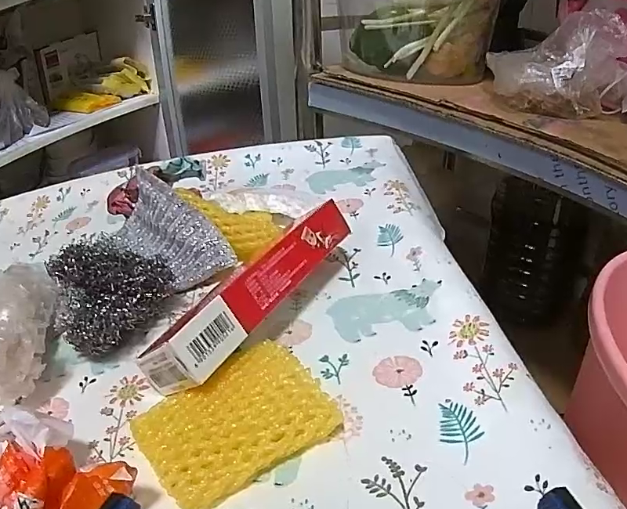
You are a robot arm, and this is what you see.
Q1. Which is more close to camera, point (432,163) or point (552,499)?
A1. point (552,499)

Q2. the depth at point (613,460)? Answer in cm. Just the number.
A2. 19.8

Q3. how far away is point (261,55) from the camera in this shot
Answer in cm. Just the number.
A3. 67.1

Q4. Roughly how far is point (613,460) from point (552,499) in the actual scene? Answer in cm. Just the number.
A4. 15.6

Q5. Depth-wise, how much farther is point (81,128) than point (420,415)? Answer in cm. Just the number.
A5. 72.8

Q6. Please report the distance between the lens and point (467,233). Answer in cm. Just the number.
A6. 83.1

